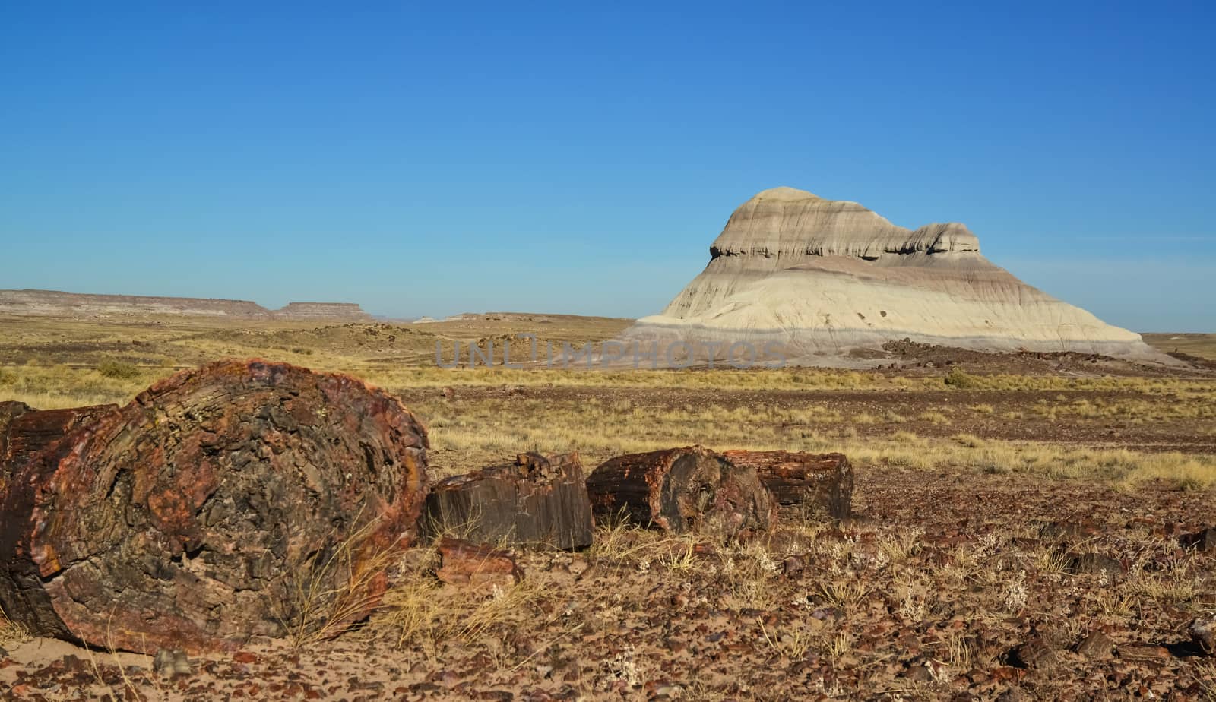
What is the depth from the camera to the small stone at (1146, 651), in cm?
471.5
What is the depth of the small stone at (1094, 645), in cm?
470.1
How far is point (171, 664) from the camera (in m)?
4.113
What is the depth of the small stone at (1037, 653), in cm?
450.0
